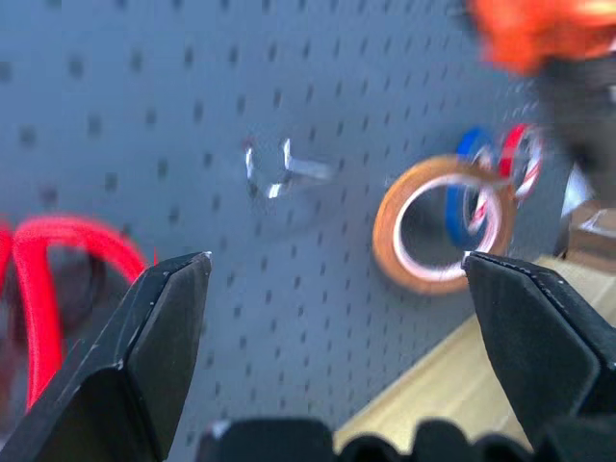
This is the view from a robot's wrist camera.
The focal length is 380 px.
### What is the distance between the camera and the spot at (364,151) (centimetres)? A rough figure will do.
about 27 cm

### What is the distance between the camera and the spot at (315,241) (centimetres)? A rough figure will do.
about 26 cm

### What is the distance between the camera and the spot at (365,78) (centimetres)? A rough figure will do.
about 25 cm

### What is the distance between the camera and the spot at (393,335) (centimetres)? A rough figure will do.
about 36 cm

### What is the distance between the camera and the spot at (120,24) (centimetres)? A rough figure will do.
about 16 cm

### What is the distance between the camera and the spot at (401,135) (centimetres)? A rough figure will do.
about 29 cm

